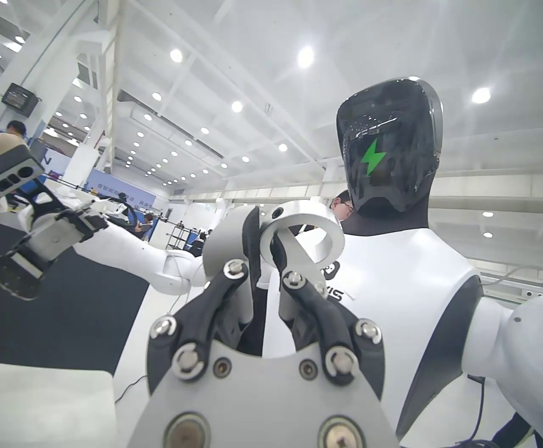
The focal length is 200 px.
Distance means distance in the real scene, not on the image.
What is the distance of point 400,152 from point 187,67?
19.620 feet

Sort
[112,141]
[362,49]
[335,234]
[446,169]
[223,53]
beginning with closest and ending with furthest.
[335,234], [362,49], [223,53], [446,169], [112,141]

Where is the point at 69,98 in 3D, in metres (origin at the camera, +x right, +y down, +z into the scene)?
(-5.882, -3.870, 5.579)

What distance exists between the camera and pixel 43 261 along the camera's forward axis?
0.815 ft

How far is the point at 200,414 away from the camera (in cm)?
4.8

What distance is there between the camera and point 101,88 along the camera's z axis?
195.91 inches

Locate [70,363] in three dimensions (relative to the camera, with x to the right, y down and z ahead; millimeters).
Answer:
(-954, 668, 902)

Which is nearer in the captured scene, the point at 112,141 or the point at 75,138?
the point at 75,138

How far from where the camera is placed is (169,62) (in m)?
4.585

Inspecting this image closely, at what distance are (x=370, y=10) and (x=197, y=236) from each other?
255.73 inches

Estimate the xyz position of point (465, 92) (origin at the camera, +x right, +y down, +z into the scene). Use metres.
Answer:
(3.761, -2.518, 3.411)

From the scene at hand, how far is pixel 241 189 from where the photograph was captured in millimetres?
8670

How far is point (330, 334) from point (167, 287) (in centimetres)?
56.8

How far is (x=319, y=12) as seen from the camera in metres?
3.037

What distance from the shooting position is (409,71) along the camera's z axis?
11.329 feet

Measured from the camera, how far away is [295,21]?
3.243 m

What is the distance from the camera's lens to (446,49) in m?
2.909

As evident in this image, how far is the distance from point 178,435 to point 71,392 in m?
0.637

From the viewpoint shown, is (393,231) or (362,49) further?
(362,49)

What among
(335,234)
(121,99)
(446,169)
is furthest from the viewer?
(121,99)

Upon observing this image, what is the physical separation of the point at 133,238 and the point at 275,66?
4956 mm

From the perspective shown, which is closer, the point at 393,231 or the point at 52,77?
the point at 393,231

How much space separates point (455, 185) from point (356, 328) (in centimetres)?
697.9
